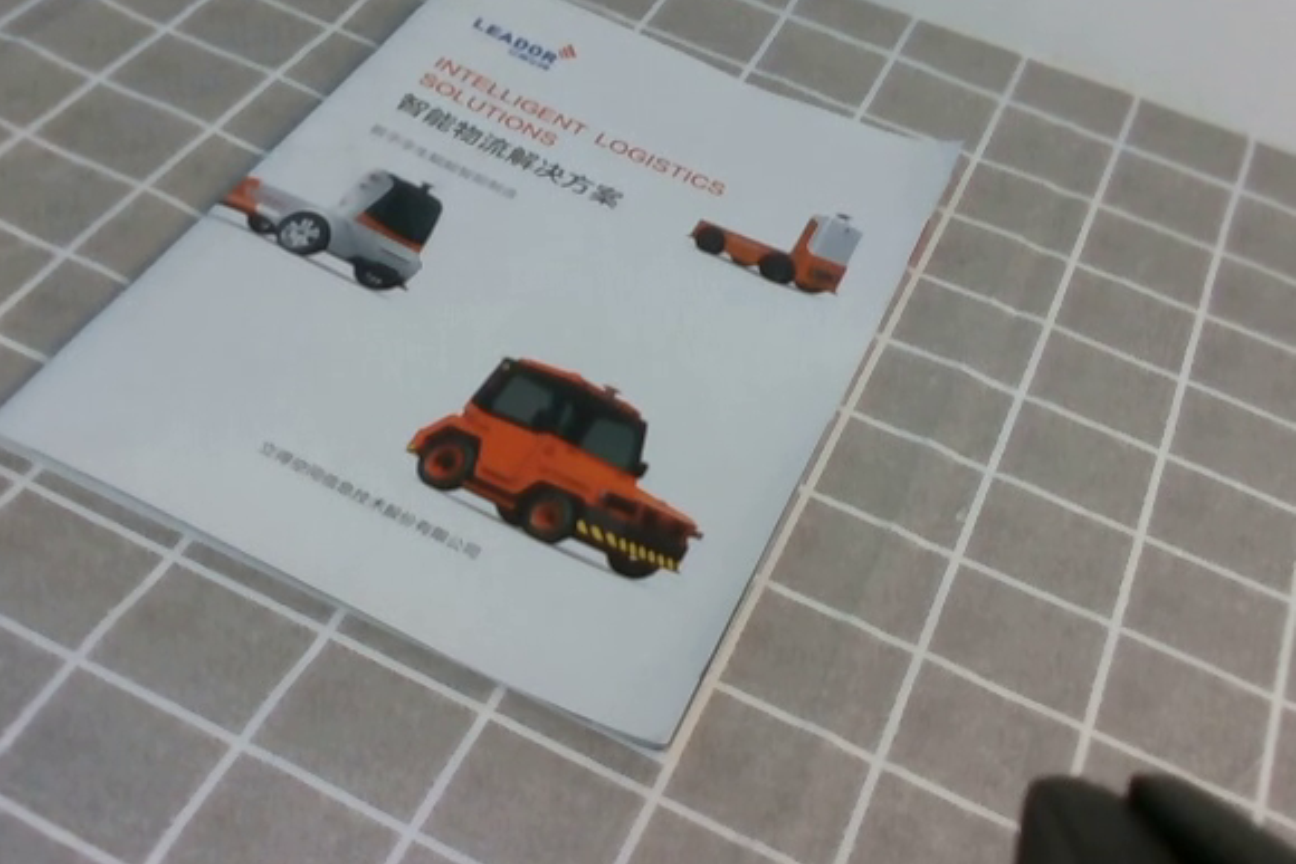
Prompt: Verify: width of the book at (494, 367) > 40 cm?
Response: no

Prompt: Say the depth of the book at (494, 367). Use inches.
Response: 17.0

